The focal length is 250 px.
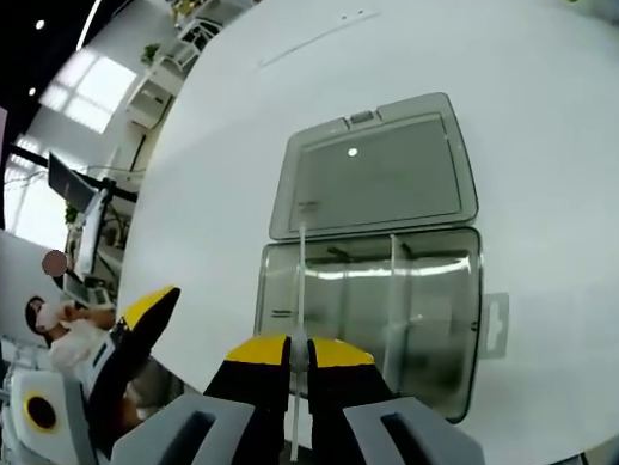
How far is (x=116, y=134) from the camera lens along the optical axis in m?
3.380

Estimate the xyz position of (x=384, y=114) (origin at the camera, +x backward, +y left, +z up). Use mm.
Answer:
(-198, -66, 103)

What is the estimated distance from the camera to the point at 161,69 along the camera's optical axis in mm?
2555

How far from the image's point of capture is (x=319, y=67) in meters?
0.313

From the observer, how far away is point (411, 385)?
152 mm

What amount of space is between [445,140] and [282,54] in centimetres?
38.4

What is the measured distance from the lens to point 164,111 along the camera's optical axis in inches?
144.45

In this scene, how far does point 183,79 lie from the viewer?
2.791m

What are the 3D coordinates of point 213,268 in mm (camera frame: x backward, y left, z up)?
(-316, 127, -48)

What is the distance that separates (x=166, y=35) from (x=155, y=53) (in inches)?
89.15

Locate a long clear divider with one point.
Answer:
(301,280)

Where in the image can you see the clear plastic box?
[377,313]

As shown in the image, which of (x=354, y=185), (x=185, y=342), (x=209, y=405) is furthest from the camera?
(x=185, y=342)

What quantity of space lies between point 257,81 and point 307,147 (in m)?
0.270

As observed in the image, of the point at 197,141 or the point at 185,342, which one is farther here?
the point at 197,141

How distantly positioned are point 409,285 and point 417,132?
120mm

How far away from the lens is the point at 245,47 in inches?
20.61

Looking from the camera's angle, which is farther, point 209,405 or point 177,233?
point 177,233

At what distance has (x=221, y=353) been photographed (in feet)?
0.883
